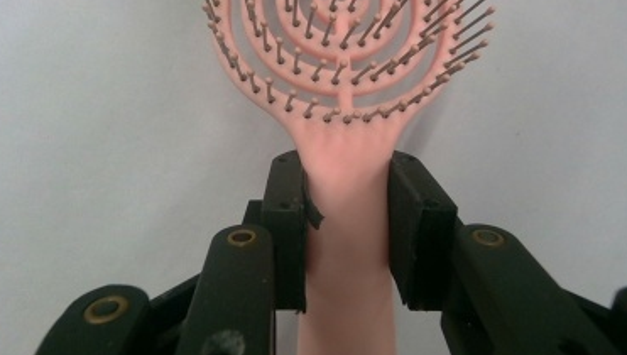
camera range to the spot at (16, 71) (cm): 13.6
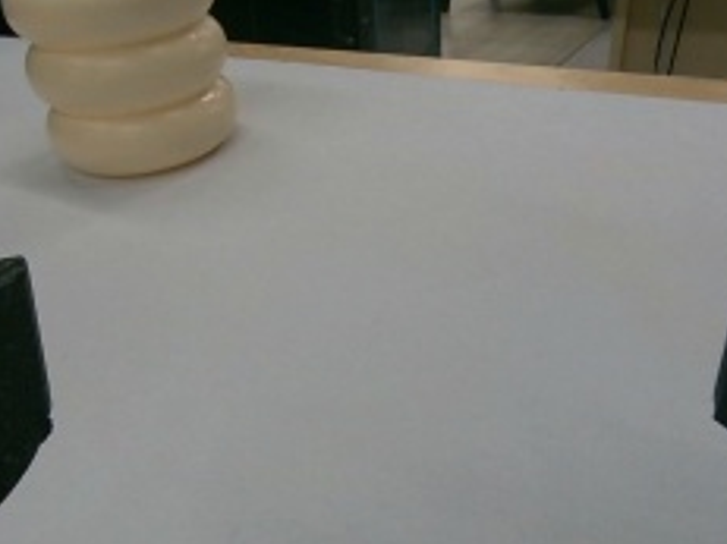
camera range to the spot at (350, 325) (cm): 23.6
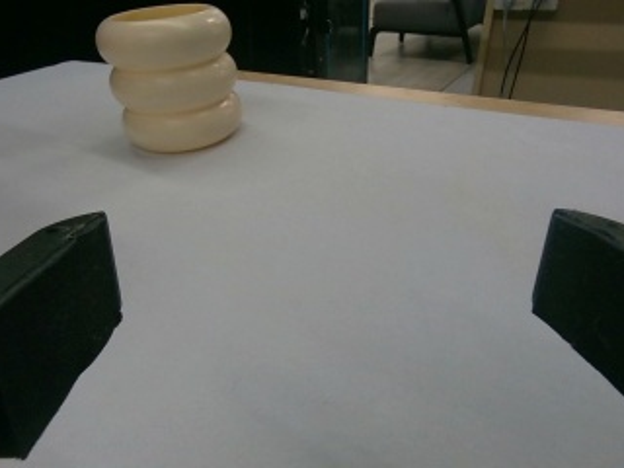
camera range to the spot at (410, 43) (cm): 382.0
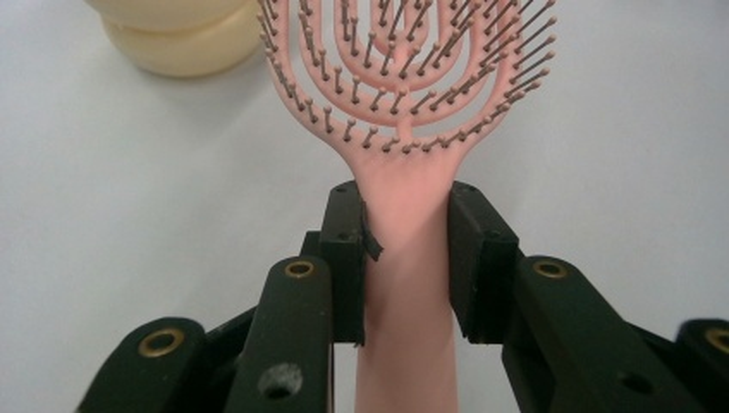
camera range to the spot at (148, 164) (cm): 20.6
